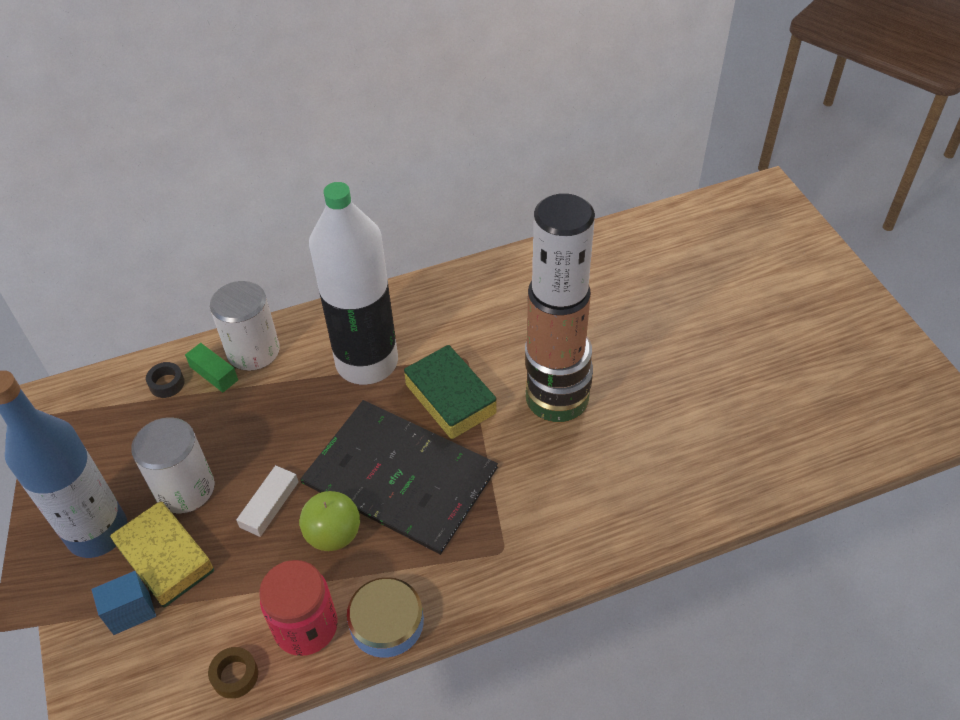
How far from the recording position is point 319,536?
1156 millimetres

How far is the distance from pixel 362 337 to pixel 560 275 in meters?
0.305

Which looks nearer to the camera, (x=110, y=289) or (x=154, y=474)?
(x=154, y=474)

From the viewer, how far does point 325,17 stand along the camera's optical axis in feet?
4.503

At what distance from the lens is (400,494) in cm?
123.6

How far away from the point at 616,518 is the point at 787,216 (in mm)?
614

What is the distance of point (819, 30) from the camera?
2.438 m

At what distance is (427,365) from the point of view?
1.331 m

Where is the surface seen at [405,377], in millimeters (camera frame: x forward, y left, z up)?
(1338, 100, -24)

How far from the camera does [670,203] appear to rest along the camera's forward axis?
61.74 inches

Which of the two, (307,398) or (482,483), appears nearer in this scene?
(482,483)

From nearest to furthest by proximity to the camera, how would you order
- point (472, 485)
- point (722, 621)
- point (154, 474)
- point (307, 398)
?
point (154, 474) < point (472, 485) < point (307, 398) < point (722, 621)

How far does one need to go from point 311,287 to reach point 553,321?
0.708 metres

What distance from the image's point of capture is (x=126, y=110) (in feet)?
4.484

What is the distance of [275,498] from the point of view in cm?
122.4

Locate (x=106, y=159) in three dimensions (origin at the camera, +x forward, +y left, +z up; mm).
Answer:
(1412, 531, 285)

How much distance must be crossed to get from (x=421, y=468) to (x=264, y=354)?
282 mm
